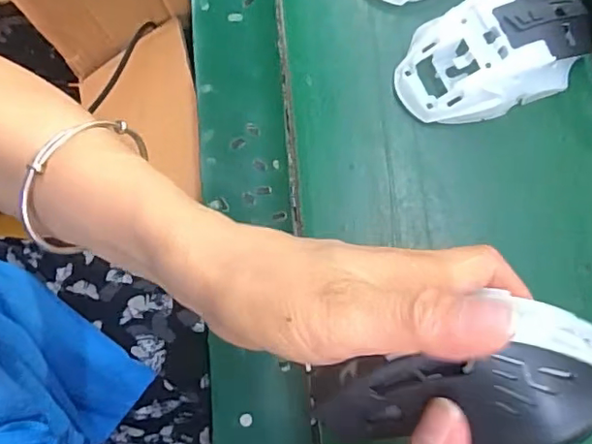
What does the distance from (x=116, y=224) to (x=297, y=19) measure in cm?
18.2

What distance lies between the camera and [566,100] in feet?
1.027

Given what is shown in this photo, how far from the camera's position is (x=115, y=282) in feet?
1.415

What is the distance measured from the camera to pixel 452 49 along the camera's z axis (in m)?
0.296

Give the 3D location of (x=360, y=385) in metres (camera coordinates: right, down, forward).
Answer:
(0.023, 0.056, 0.192)

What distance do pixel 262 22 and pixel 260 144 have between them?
3.08 inches

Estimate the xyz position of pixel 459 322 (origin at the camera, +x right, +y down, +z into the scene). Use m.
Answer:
(0.048, 0.029, 0.160)

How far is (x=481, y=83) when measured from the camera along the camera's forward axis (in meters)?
0.289

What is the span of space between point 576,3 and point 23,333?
0.427 meters

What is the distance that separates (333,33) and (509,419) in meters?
0.244

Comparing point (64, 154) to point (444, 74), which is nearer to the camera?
point (64, 154)

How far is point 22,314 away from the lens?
1.383 feet

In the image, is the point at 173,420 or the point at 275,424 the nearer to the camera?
the point at 275,424

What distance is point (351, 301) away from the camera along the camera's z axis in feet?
0.581

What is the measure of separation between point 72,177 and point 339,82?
0.161m

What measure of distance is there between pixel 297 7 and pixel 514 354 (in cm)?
25.3

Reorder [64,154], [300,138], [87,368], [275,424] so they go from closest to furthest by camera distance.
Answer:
[64,154] → [275,424] → [300,138] → [87,368]

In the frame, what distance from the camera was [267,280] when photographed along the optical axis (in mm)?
187

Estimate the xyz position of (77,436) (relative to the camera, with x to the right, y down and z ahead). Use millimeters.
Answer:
(-139, 137, 370)

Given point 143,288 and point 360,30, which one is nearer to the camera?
point 360,30

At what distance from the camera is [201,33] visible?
1.093ft

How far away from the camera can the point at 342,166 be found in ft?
1.039

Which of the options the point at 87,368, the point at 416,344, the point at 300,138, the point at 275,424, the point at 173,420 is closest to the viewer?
the point at 416,344
